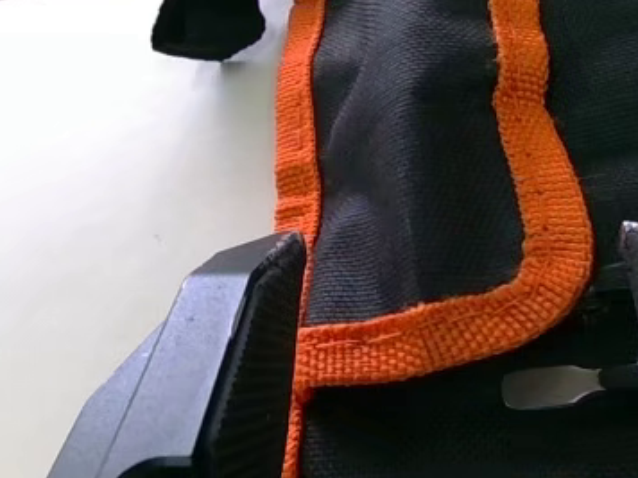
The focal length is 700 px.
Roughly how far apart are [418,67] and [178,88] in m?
0.091

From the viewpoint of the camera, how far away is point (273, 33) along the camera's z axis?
0.613 ft

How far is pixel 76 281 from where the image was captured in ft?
0.548

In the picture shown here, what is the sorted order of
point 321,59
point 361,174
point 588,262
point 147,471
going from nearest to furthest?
point 147,471
point 588,262
point 361,174
point 321,59

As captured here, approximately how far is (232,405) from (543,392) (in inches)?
2.32

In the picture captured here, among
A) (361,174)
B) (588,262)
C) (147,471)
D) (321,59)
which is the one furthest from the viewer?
(321,59)

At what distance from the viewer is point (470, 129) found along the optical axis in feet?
0.389

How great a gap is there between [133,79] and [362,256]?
0.364ft

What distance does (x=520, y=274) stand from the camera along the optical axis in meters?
0.110

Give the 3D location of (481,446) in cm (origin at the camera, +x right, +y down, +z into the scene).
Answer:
(2.5, 3.2, 10.9)

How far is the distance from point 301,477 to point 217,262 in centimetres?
4.4

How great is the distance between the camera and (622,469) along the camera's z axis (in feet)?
0.303

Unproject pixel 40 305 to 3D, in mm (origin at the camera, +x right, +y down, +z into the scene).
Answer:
(-63, 15, 167)

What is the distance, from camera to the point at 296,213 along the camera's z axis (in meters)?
0.147

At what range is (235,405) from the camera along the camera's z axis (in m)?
0.068

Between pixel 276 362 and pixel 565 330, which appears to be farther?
pixel 565 330

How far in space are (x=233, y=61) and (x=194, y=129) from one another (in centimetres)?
2.3

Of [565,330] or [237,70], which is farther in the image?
[237,70]

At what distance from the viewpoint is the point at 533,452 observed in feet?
0.343

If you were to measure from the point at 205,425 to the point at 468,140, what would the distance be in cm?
7.2

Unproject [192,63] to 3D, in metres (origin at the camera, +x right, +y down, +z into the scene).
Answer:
(-0.034, -0.048, 0.196)

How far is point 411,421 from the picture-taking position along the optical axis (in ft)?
0.365

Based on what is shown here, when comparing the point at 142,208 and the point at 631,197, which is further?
the point at 142,208
